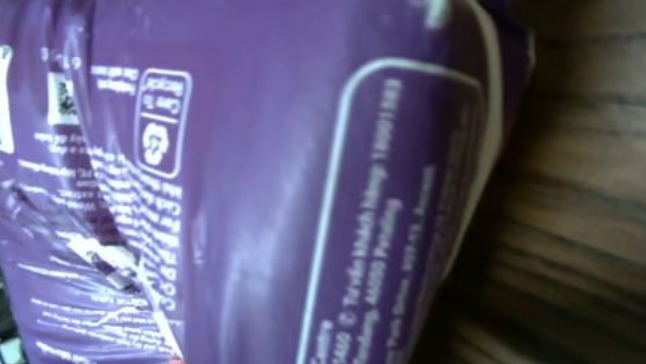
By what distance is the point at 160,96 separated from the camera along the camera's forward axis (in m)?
0.073

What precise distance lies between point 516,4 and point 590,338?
56 mm

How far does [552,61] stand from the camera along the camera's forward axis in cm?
6.8

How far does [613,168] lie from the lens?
67 millimetres

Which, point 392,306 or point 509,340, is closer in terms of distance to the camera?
point 392,306

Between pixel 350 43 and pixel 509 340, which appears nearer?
pixel 350 43

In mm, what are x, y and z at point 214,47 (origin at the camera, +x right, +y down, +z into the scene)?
(-17, -21, 66)

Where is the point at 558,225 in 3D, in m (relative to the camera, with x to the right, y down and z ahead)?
(0.039, 0.007, 0.074)

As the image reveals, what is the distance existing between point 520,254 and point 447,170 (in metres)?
0.035

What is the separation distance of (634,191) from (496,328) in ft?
0.123

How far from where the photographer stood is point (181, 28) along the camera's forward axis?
6.9 centimetres

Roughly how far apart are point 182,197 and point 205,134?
0.49 inches

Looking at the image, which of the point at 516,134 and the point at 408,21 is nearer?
the point at 408,21

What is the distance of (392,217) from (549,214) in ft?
0.112

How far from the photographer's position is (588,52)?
0.065 meters

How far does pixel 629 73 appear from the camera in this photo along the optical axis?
6.2cm

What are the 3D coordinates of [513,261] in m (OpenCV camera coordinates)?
(0.034, 0.014, 0.082)

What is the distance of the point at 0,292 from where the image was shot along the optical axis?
365 mm

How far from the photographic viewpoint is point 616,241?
2.73 inches

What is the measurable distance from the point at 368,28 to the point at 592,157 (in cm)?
4.1

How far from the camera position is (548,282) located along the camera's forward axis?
0.258ft
